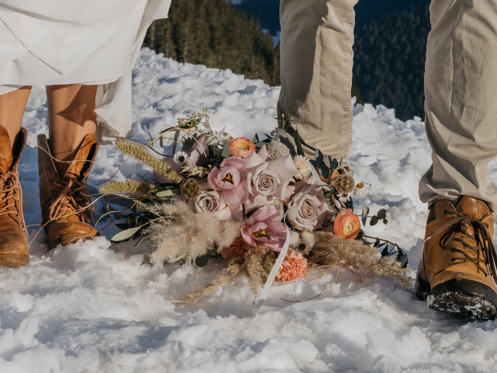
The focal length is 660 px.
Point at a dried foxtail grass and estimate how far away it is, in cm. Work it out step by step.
Position in the image: (357, 257)
Edges: (315, 245), (413, 279)
Span in the image = sqrt((413 - 315)**2 + (279 - 245)**2) = 104 px
True span ~ 15.7 cm
Depth = focal length * true span / span in the image = 660 * 15.7 / 104 = 99.6 cm
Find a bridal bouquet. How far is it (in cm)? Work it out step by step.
Position in the image: (250, 208)
Edges: (104, 186), (404, 253)
Span in the image = sqrt((404 - 104)**2 + (253 - 186)**2) = 307 px
True span ~ 47.4 cm
Depth = focal length * true span / span in the image = 660 * 47.4 / 307 = 101.9 cm
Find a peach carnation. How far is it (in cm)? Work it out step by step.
Position in the image: (292, 267)
Edges: (280, 281), (302, 255)
Span in the image = sqrt((302 - 280)**2 + (281 - 255)**2) = 34 px
True span ~ 5.2 cm
Depth = focal length * true span / span in the image = 660 * 5.2 / 34 = 100.9 cm
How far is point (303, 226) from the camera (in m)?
1.039
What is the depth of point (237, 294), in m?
0.967
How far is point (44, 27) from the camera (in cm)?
98.4
